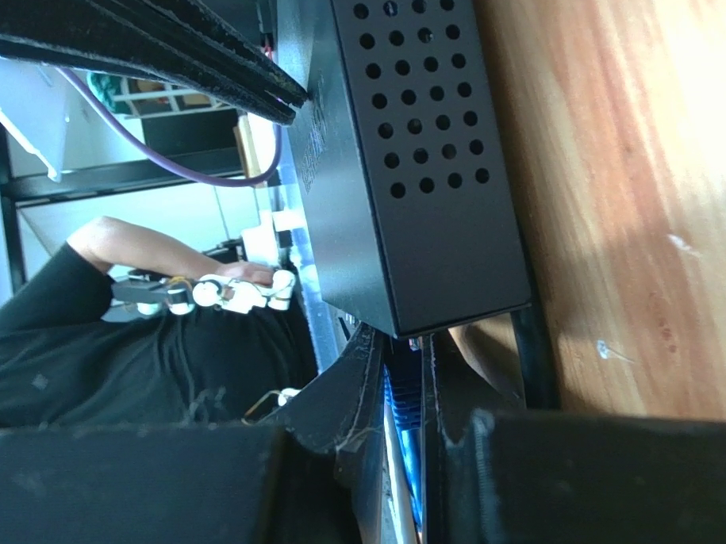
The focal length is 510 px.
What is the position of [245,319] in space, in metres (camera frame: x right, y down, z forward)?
(-0.225, 0.093, 1.014)

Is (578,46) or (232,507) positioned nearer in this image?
(232,507)

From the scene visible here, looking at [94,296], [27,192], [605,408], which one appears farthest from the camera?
[27,192]

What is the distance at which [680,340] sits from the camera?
0.205 ft

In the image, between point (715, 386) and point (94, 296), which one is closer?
point (715, 386)

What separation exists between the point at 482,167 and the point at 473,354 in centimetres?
6.8

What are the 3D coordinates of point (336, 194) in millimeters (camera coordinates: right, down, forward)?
(-5, -17, 113)

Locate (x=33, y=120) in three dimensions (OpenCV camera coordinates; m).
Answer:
(-0.531, -0.245, 0.866)

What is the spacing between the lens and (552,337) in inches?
3.74

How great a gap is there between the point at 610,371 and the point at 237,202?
183.78 inches

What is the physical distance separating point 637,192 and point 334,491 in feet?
0.174

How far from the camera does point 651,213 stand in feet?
0.209

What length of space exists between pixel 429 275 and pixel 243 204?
4.642 meters

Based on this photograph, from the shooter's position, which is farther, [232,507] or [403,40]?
[403,40]

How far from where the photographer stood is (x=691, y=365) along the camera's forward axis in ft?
0.202

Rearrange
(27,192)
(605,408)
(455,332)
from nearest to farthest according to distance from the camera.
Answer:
(605,408) < (455,332) < (27,192)

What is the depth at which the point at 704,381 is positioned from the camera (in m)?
0.060

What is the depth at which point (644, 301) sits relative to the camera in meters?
0.068

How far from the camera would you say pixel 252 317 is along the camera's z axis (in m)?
1.024

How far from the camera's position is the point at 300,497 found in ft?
0.158

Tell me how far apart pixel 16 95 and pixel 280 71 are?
0.913 meters

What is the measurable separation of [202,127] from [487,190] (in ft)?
17.062

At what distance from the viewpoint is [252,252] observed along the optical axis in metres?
1.132
